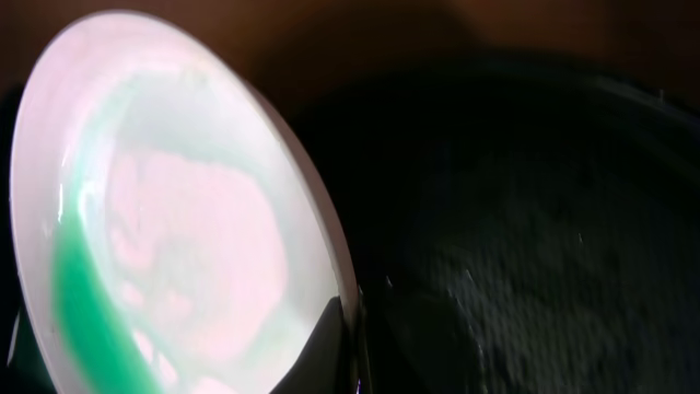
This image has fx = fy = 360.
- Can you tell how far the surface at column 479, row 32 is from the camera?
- 21.6 cm from the camera.
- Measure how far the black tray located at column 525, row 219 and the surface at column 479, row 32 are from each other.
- It's about 11.6 cm.
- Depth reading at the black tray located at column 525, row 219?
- Estimated at 20.0 cm.
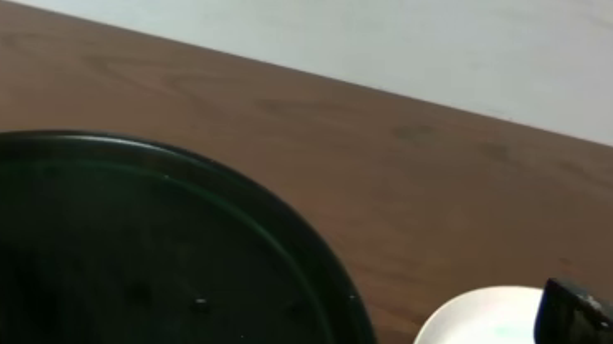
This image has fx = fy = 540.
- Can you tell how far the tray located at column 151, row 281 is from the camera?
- 32.7 cm from the camera.
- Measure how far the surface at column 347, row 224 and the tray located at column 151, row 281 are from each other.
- It's about 15.8 cm.
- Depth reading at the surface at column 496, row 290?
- Estimated at 32.5 cm.
